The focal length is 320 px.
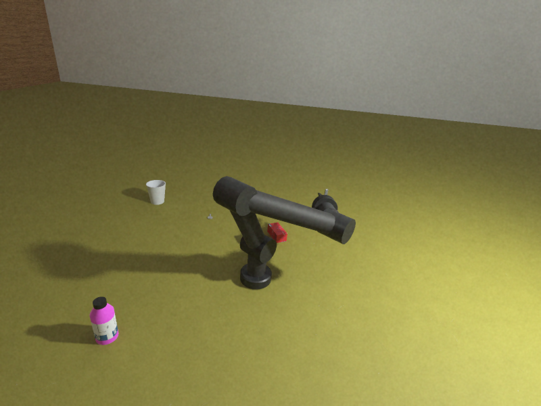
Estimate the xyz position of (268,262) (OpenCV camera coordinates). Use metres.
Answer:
(-0.006, 0.219, 1.154)

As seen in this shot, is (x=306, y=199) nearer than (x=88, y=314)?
No

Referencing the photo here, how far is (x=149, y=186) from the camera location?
1468 mm

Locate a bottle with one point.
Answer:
(103, 321)

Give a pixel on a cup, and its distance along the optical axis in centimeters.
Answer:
(156,192), 142.8 centimeters

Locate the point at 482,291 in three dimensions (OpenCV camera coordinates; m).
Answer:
(0.749, 0.312, 1.114)

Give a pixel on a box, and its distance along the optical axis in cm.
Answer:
(277,232), 127.0 cm

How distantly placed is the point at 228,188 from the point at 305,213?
228mm

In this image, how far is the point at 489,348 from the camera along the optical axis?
0.896m

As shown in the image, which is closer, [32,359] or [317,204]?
[32,359]

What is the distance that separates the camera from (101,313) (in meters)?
0.767

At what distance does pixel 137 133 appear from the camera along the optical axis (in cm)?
241.9

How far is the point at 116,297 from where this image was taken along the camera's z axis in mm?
947

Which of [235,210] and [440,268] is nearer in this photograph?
[235,210]

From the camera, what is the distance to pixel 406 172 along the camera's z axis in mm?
2155

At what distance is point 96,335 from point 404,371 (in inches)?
30.97

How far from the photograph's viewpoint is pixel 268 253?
0.988 m

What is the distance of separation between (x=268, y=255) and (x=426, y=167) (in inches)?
69.78

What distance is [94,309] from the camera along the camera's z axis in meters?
0.767

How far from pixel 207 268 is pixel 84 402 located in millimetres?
501
